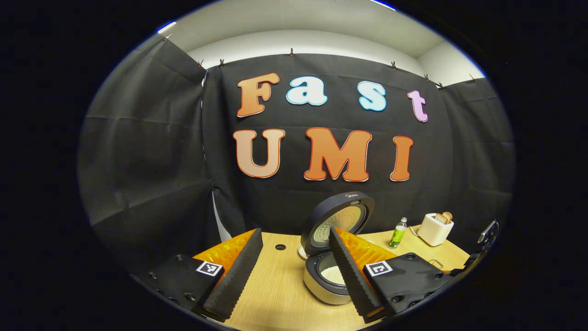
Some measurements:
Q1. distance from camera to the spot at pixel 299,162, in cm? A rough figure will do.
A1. 83 cm

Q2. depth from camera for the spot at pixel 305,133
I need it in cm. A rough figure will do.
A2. 80 cm

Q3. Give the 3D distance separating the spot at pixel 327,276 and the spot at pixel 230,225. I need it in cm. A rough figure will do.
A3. 87 cm

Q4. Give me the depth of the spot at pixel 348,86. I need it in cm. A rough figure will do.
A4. 73 cm

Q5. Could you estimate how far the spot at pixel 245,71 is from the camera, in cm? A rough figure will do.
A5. 78 cm

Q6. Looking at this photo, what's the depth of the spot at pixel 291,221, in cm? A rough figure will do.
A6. 89 cm

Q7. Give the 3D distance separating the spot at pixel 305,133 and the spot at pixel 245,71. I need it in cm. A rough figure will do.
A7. 68 cm

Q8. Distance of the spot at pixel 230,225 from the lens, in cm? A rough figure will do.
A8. 98 cm

